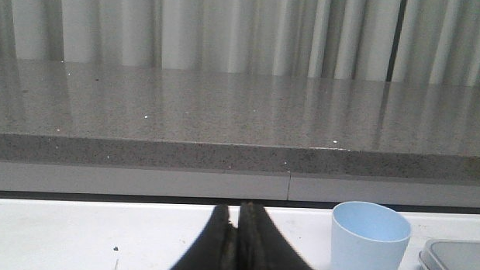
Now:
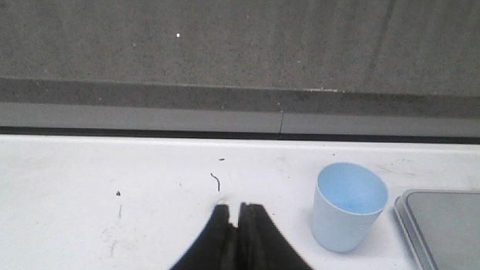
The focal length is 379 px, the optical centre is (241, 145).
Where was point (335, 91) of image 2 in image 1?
[341, 149]
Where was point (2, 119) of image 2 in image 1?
[4, 181]
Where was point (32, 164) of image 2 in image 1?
[27, 222]
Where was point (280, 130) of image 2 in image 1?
[287, 197]
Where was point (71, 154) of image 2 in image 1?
[70, 214]
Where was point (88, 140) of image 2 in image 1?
[88, 203]
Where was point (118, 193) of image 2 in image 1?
[115, 248]
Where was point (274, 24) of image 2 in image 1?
[276, 108]
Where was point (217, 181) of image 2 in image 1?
hidden
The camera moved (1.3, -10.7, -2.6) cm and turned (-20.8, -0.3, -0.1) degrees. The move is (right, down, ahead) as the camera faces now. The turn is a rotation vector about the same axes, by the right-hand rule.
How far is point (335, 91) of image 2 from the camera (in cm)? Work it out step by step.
Match in image 1: (341, 149)
Lens distortion: small
Without the rotation = (341, 149) rotated by (20.8, 0.3, 0.1) degrees = (350, 6)
Parallax in y = 6 - 91 = -85 px
Pixels from centre = 6 - 145 = -139 px
Depth = (focal length * move down - pixels from centre * move ahead) / parallax = (379 * (-10.7) - (-139) * (-2.6)) / (-85) = (-4055.3 - 361.4) / (-85) = -4416.7 / (-85) = 52.0 cm
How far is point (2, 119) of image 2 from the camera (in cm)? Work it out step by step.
Match in image 1: (4, 181)
Lens distortion: small
Without the rotation = (4, 181) rotated by (20.8, 0.3, 0.1) degrees = (-1, 40)
Parallax in y = 40 - 119 = -79 px
Pixels from centre = 40 - 145 = -105 px
Depth = (focal length * move down - pixels from centre * move ahead) / parallax = (379 * (-10.7) - (-105) * (-2.6)) / (-79) = (-4055.3 - 273) / (-79) = -4328.3 / (-79) = 54.8 cm
